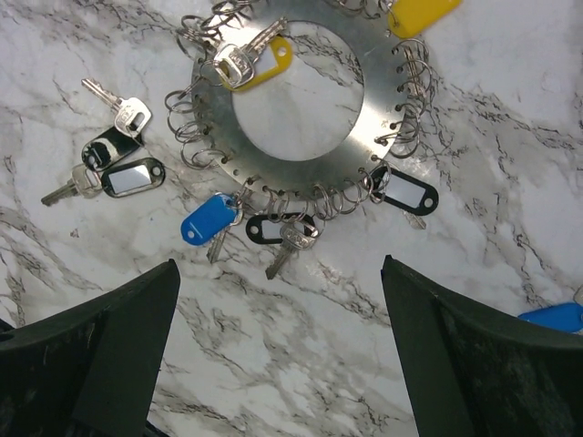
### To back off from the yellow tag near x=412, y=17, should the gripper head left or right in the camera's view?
left

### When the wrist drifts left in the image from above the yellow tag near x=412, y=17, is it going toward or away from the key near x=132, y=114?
toward

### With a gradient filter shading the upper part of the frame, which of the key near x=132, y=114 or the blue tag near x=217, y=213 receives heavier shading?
the key

